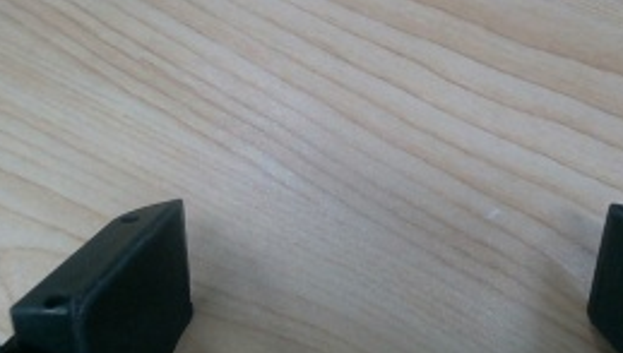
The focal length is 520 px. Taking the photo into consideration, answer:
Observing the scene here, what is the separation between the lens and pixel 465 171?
118 millimetres

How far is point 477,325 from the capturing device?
10.0 centimetres

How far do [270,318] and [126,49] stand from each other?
83mm

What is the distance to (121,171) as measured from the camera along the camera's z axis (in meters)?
0.122

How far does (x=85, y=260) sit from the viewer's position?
0.070 m

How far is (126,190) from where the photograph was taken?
11.9 cm

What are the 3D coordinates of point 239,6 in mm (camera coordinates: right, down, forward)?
(-20, -47, 148)

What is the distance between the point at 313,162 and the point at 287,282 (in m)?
0.029

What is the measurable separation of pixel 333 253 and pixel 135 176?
0.159 ft

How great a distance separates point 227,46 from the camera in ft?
0.460

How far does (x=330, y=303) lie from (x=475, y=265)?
0.102 feet

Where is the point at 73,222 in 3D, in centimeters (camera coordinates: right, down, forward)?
(-5.1, 1.0, 11.5)

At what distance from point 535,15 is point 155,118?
0.104 metres

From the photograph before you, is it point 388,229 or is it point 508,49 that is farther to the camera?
point 508,49

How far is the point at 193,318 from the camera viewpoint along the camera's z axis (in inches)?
4.10

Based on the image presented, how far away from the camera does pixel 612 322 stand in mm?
85

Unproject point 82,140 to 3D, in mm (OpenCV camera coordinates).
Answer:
(-54, -8, 127)

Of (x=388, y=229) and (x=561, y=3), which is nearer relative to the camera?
(x=388, y=229)

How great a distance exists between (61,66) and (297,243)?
80 mm

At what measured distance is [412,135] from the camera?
0.123m

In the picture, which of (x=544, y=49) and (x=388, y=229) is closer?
(x=388, y=229)
